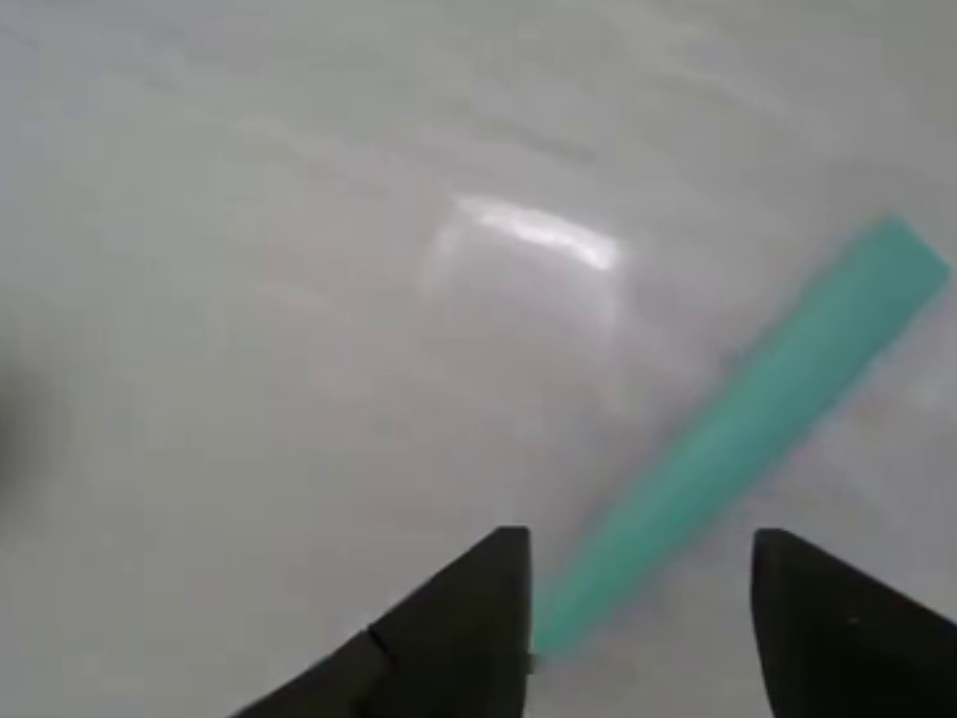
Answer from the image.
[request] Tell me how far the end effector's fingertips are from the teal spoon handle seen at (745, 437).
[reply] Around 0.074 m.
